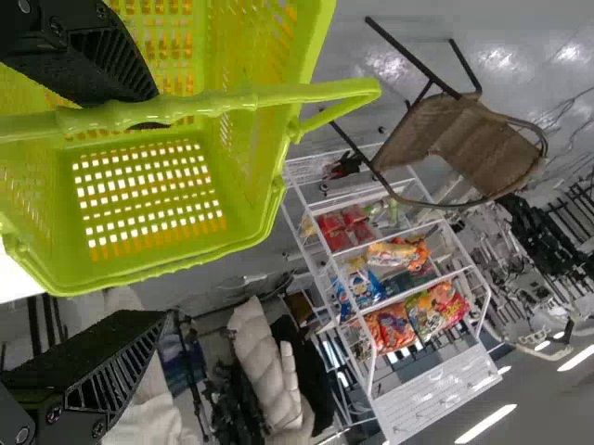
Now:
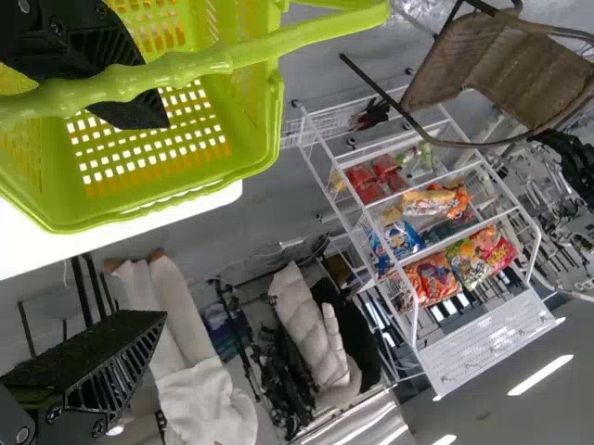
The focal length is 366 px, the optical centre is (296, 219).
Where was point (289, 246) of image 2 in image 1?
[252, 280]
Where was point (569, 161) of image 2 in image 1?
[518, 221]
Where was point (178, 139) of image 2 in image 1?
[180, 210]
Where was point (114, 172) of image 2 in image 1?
[118, 238]
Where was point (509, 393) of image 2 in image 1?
[456, 441]
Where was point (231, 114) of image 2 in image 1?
[229, 191]
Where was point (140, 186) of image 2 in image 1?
[141, 253]
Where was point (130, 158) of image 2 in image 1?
[134, 226]
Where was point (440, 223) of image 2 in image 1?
[400, 273]
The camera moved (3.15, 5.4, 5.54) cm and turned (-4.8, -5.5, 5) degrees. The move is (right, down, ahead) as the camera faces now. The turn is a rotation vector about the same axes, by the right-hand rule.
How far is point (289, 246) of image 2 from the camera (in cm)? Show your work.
Match in image 1: (252, 280)
Lens distortion: small
Corrected for the turn = (252, 280) rotated by (4.8, 5.5, -5) degrees = (292, 251)
Parallax in y = 251 − 246 = 5 px, too small to triangulate
Depth ≈ 339.9 cm
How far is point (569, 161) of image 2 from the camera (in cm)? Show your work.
Match in image 1: (518, 221)
Lens distortion: small
Corrected for the turn = (518, 221) rotated by (4.8, 5.5, -5) degrees = (568, 167)
Parallax in y = 167 − 161 = 6 px, too small to triangulate
Depth ≈ 347.5 cm
